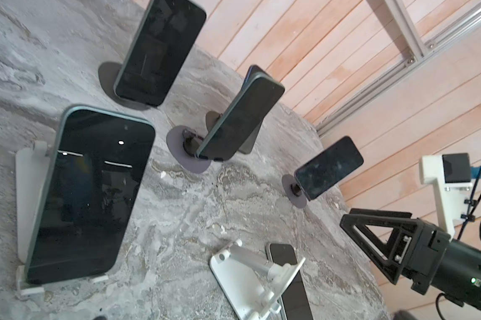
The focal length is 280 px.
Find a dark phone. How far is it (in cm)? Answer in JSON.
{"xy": [338, 161], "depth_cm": 60.6}
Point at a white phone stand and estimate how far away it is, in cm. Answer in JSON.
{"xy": [234, 262], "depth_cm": 40.5}
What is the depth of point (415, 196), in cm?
79.9
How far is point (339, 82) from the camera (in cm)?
90.1
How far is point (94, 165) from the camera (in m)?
0.22
